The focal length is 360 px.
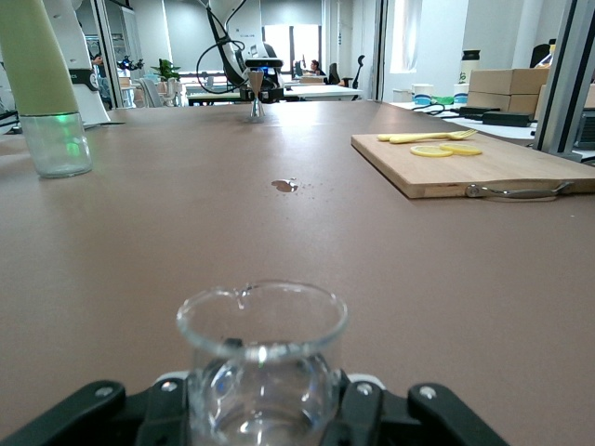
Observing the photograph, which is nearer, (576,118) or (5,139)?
(576,118)

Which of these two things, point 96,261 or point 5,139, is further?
point 5,139

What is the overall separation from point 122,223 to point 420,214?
281 millimetres

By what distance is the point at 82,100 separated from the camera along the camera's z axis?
94.2cm

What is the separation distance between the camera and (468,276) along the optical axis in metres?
0.235

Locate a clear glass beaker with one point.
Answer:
(262, 357)

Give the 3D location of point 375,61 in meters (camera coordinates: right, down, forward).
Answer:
(0.333, -0.720, 1.581)

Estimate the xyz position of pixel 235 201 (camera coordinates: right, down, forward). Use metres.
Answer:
(-0.069, -0.025, 0.386)

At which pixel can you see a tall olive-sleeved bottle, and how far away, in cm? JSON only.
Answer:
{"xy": [43, 92], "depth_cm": 45.8}

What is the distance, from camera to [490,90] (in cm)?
108.3

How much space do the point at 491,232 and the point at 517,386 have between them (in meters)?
0.172

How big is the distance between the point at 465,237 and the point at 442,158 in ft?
0.704

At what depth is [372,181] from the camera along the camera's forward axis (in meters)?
0.442

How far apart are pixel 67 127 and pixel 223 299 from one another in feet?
1.370

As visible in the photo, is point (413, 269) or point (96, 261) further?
point (96, 261)

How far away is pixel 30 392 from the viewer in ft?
0.508

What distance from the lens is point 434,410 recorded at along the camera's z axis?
0.316 ft

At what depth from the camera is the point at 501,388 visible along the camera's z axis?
152 mm

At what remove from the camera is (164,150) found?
657 mm
